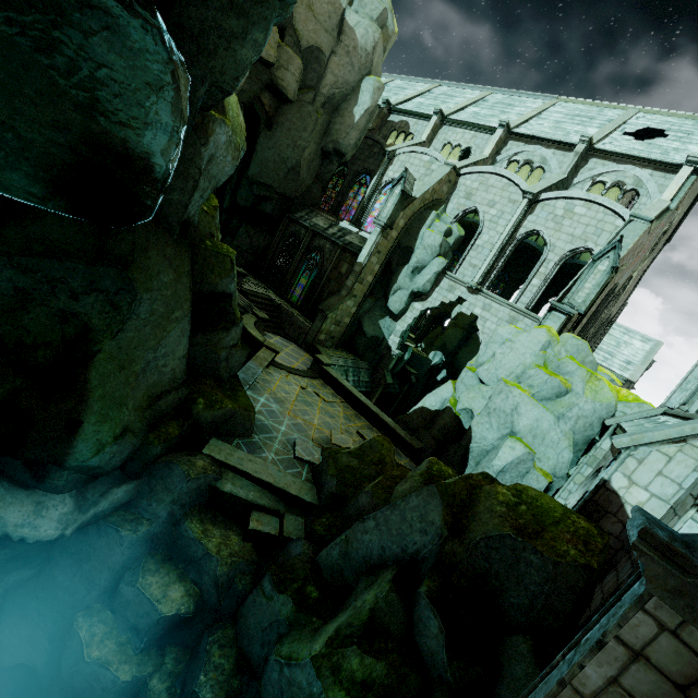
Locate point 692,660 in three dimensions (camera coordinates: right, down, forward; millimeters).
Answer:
(2666, 2420, 2713)

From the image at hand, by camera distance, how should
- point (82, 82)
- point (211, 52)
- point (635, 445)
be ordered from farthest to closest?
point (635, 445) > point (211, 52) > point (82, 82)

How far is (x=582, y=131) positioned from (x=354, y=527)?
101 ft

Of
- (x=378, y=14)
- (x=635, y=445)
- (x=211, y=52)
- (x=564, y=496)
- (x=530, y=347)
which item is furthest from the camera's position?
(x=378, y=14)

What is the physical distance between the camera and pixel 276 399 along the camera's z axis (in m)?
15.0

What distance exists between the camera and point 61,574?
27.1 ft

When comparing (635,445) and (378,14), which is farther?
(378,14)

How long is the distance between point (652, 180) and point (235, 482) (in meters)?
28.0

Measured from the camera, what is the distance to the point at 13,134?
427 cm

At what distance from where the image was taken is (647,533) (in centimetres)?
287

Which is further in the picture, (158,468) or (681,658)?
(158,468)

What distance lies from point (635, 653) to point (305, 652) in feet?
16.2

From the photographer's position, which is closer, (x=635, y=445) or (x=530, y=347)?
(x=635, y=445)

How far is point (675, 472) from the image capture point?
6547 millimetres

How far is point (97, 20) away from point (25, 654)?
12566 millimetres

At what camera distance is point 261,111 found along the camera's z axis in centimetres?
2386

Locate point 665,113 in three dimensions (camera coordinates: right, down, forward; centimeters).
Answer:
(2237, -1659, 2464)

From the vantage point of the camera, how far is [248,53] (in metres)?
6.75

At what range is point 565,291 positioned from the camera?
1611 cm

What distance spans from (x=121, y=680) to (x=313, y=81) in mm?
31288

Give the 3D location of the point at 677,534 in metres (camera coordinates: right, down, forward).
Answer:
(2.97, 1.68, 3.15)

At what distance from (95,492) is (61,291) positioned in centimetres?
465

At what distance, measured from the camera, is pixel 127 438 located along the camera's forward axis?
25.8 ft
